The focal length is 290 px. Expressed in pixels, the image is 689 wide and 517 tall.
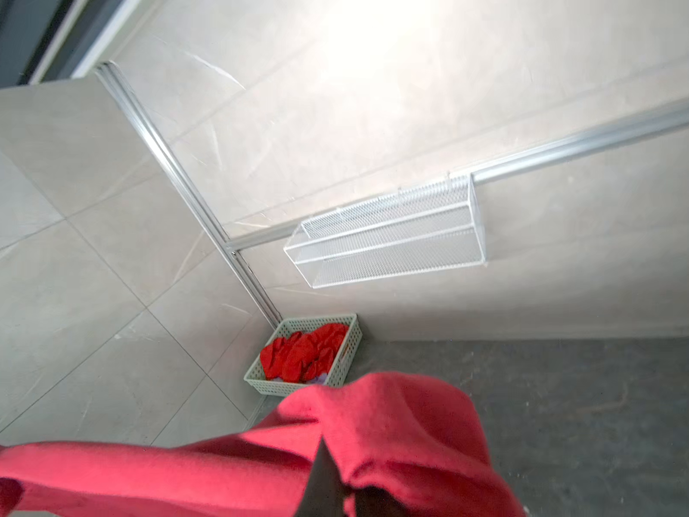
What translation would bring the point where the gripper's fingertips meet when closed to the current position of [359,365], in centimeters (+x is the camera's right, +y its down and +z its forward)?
(4.3, 24.7, 76.3)

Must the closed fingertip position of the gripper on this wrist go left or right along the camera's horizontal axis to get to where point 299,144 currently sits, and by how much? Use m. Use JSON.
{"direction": "left", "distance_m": 0.103}

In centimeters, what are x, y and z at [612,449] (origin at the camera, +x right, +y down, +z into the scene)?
(45.0, 29.8, 47.0)

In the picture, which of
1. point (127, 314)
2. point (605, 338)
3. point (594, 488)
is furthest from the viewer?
point (127, 314)

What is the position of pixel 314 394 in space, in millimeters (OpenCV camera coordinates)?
(-10, 42, 97)

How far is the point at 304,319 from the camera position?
1.036 metres

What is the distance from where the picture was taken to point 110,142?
73.5cm

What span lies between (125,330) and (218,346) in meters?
0.259

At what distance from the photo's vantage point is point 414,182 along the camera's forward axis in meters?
0.597

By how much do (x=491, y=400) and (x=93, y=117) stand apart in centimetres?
111.0

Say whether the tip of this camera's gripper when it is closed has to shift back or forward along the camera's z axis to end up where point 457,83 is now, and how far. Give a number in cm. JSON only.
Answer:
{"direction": "forward", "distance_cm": 37.6}

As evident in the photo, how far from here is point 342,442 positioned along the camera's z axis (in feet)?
0.248

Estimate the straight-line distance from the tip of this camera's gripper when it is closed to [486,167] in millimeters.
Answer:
537

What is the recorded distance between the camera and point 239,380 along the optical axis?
0.949 m

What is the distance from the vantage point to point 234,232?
0.922m

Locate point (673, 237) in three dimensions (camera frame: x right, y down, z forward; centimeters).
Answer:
(56.0, -3.4, 47.4)

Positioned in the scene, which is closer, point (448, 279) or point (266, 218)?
point (448, 279)

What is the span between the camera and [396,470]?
2.71 inches

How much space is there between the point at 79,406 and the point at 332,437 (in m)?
0.818

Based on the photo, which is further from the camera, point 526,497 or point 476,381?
point 476,381

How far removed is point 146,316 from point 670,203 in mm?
1094

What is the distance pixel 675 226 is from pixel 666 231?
0.47 inches

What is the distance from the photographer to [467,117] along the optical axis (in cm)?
49.1

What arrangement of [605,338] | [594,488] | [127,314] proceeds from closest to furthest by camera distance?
[594,488]
[605,338]
[127,314]

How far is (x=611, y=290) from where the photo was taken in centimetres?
56.6

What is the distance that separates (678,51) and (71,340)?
1.118m

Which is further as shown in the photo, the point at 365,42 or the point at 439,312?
the point at 439,312
